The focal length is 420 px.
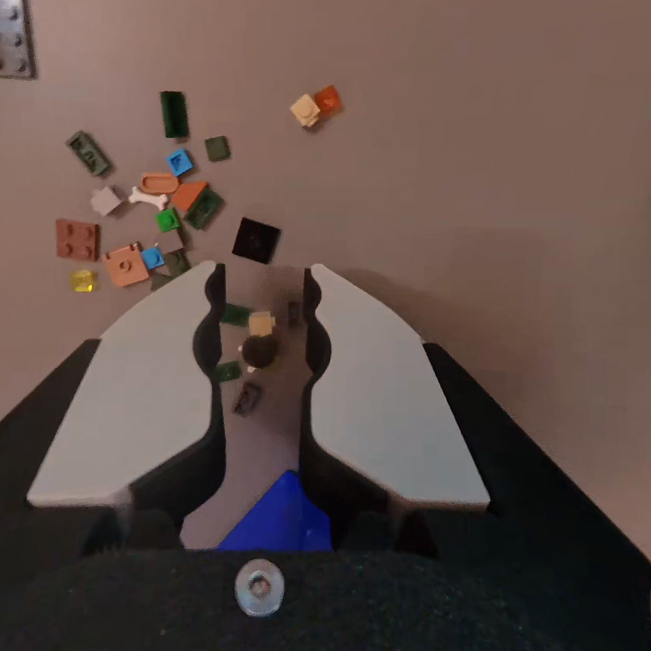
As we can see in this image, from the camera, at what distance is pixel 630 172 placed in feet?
0.610

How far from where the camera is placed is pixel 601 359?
0.730 ft

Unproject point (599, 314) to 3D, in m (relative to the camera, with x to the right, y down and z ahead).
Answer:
(0.122, -0.007, 0.212)

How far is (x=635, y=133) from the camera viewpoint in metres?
0.180

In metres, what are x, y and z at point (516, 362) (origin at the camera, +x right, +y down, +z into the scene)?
(0.088, 0.016, 0.217)

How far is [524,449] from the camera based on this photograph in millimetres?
78

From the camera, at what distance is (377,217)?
178mm

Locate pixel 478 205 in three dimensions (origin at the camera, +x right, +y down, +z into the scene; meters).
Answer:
(0.061, -0.051, 0.182)

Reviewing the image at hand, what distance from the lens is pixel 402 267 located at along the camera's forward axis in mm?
189

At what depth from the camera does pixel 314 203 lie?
17.2 centimetres

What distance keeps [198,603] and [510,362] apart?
197 millimetres

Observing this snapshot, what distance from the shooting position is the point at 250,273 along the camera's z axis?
180mm

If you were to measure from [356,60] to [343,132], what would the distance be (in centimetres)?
2.5

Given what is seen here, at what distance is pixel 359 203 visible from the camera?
0.572 feet

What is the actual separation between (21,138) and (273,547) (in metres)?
0.196
